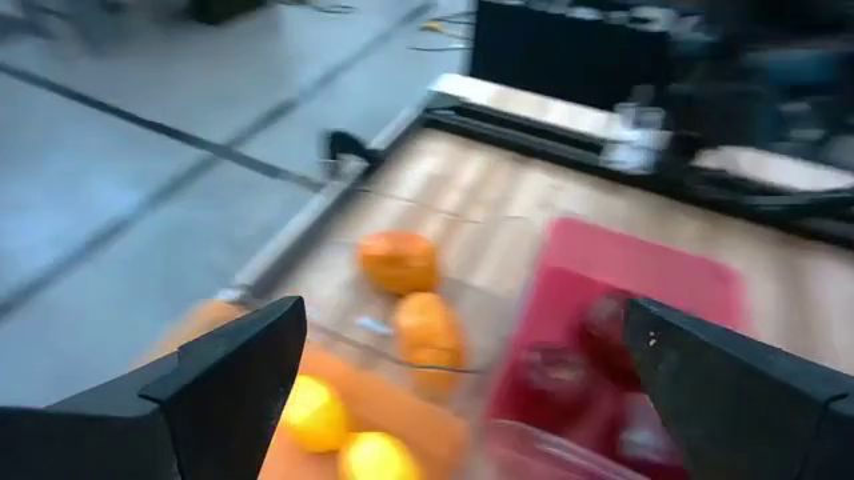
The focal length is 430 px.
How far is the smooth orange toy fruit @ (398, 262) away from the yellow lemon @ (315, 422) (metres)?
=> About 0.161 m.
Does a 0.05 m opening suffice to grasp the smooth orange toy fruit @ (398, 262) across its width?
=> no
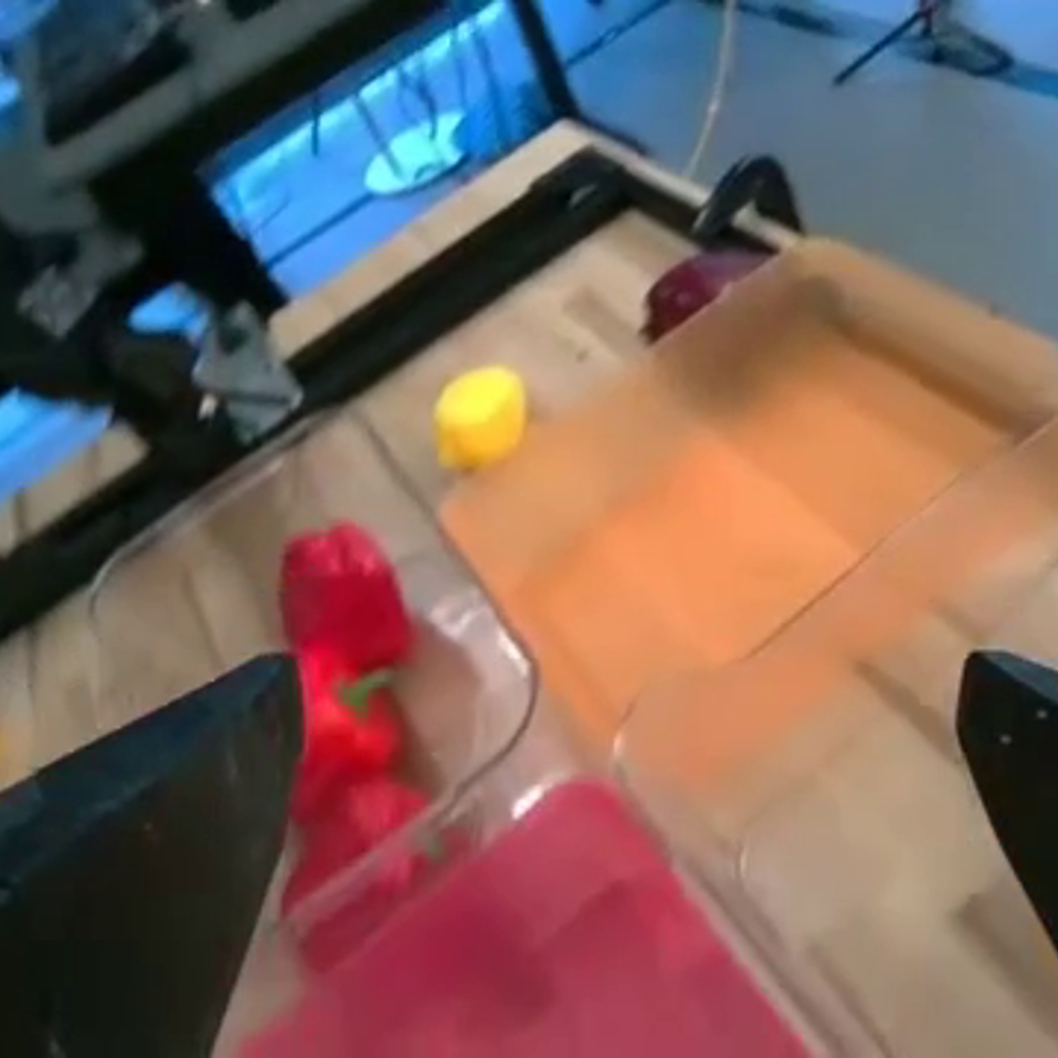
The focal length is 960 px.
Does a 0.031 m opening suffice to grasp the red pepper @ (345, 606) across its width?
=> no
